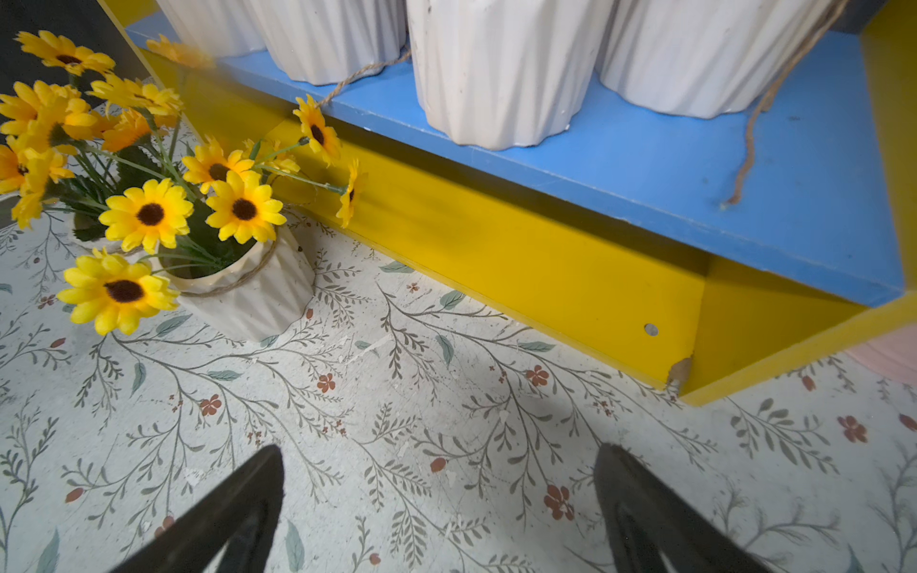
How far should the end effector advance along its axis to be level with the blue board at (641,165)? -> ~102mm
In the left-right direction, how far is the blue board at (641,165) from the fingers? -> right: 94mm
camera view, up or down, to get the fingers pointed at the sunflower pot at (504,56) -> up
Tell me if the sunflower pot at (504,56) is further right than the fingers. True or false? -> true
gripper cam: up or down to line up with the blue board at (641,165)? -> up
